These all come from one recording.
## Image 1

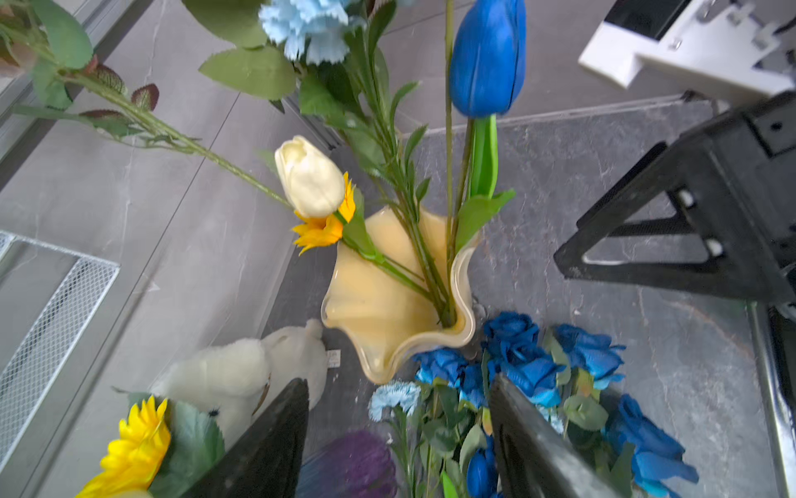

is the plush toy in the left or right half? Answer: Left.
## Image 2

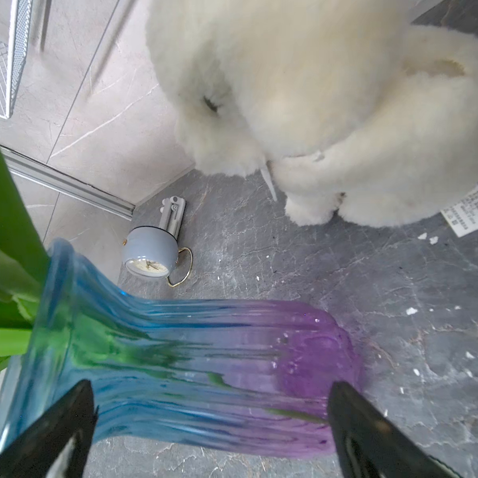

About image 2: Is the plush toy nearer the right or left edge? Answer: Right.
